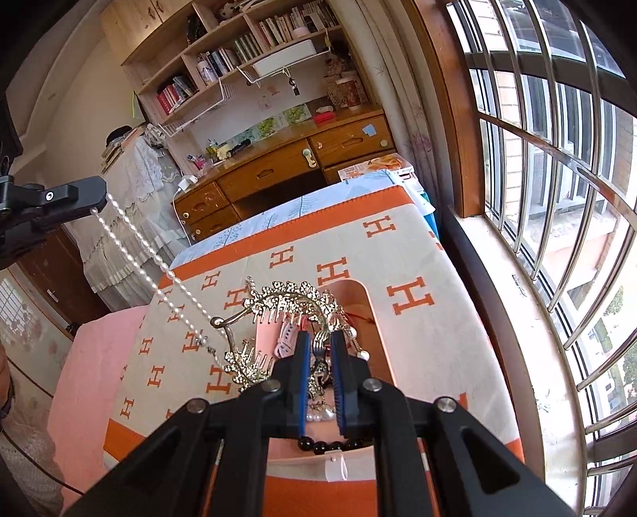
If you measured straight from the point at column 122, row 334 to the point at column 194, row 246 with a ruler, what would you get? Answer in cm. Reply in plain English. It comes to 59.5cm.
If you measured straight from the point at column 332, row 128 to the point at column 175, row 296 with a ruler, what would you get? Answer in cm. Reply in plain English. It comes to 84.4cm.
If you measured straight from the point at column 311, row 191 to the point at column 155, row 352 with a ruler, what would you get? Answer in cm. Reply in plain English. It comes to 96.8cm.
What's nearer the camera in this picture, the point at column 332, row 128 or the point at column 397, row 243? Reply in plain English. That's the point at column 397, row 243.
